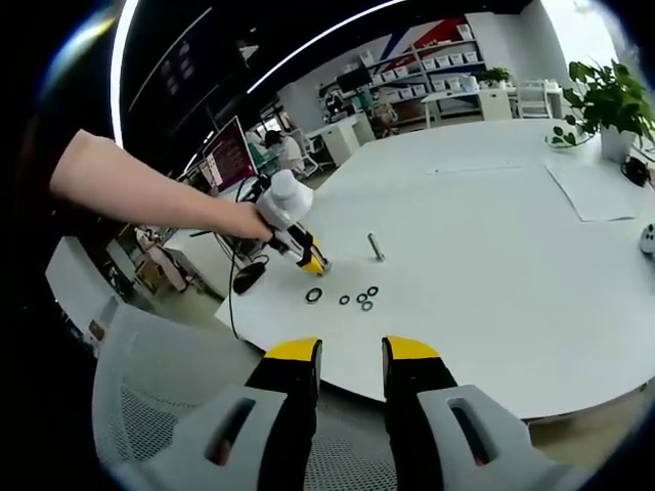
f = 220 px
Question: In three-dimensional space, how far apart are the spot at pixel 287,225 and the spot at pixel 396,244 (centimeters)? Roughly is fine. Format: JSON
Answer: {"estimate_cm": 21}

Question: Depth comparison between the spot at pixel 214,244 and the spot at pixel 377,115: which is farther? Format: JSON
Answer: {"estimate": "spot at pixel 377,115"}

Question: How far apart are the spot at pixel 407,209 and the spot at pixel 377,115 in real space, point to point (centimeters)? Roughly is fine. Format: JSON
Answer: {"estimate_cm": 461}

Question: Need the closer of the spot at pixel 203,381 and the spot at pixel 418,349 to the camera. Format: JSON
Answer: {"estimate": "spot at pixel 418,349"}

Question: I'd like the distance from the camera to the spot at pixel 396,244. Report lengths in centimeters. Roughly is fine. Format: JSON
Answer: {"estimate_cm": 41}

Question: Next, the distance between the spot at pixel 214,244 and the spot at pixel 203,381. Report lengths in centimeters. Roughly is fine. Format: JSON
Answer: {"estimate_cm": 179}

